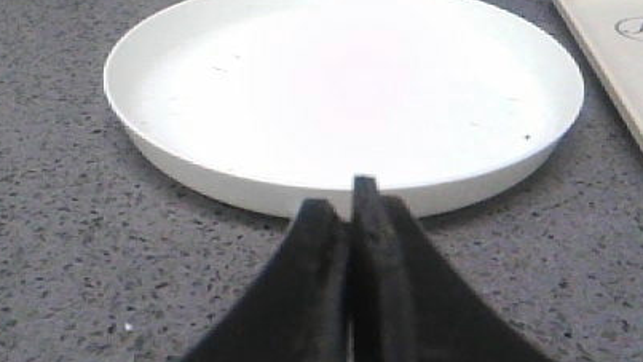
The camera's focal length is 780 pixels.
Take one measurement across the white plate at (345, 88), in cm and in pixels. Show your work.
Actual span ≈ 17.1 cm
Edge pixels: (106, 98), (583, 98)
Span in the image = 583 − 106 = 477 px
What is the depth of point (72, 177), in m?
0.265
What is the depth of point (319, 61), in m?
0.352
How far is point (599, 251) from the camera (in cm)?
23.6
